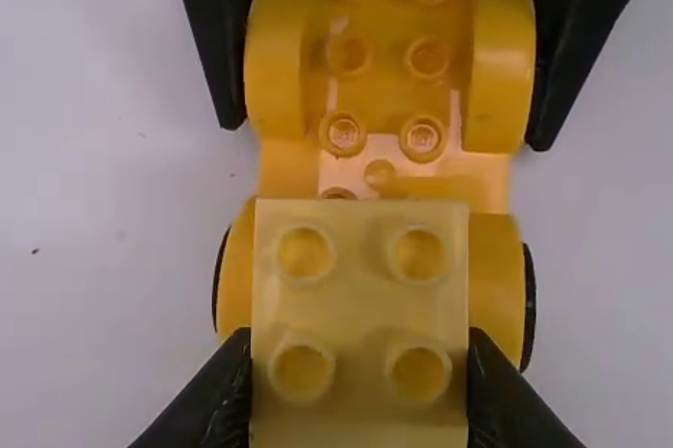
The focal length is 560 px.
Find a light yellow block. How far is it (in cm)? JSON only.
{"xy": [360, 281], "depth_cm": 8.4}
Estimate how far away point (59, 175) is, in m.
0.143
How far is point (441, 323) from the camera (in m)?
0.083
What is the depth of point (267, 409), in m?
0.082
